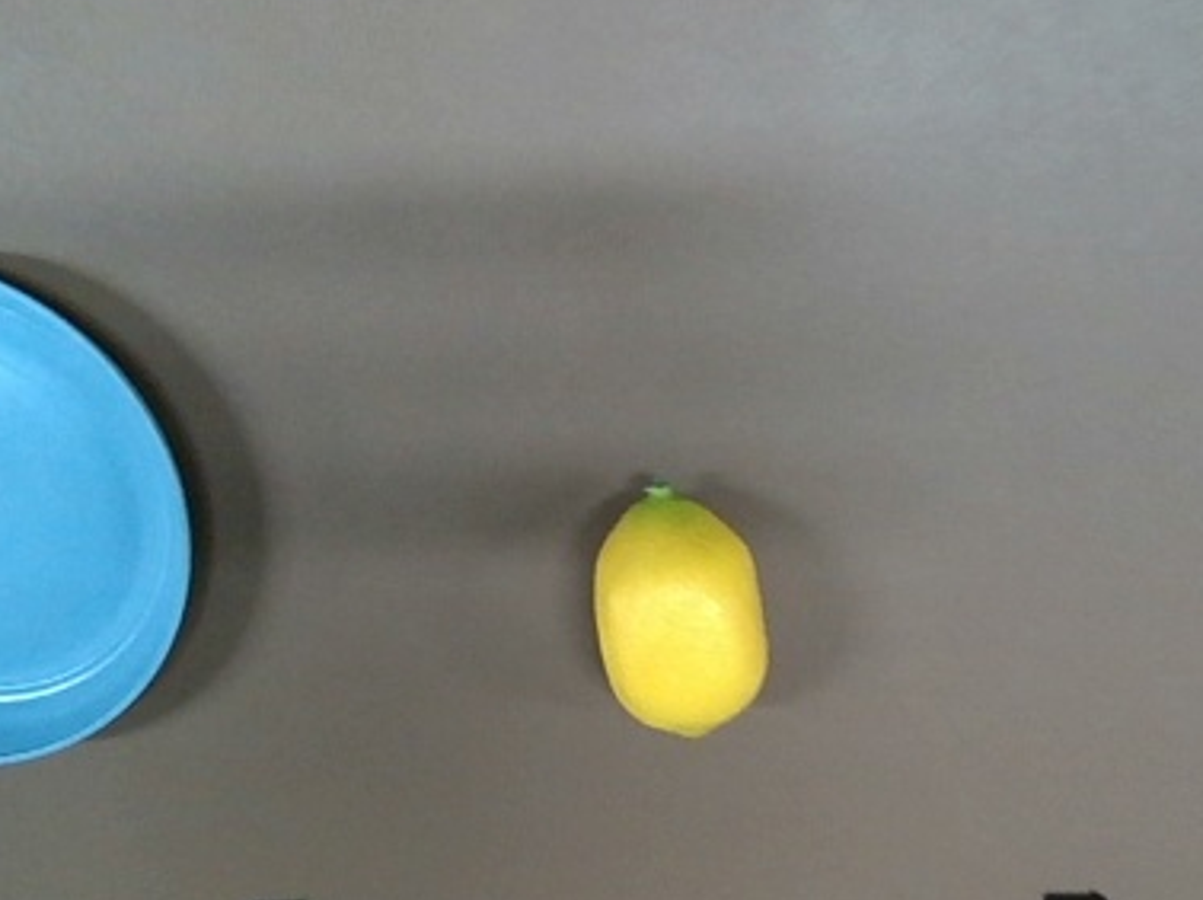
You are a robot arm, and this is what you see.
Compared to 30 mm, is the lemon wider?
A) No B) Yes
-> B) Yes
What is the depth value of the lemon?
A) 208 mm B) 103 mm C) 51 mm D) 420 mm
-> D) 420 mm
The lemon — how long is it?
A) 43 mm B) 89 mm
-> B) 89 mm
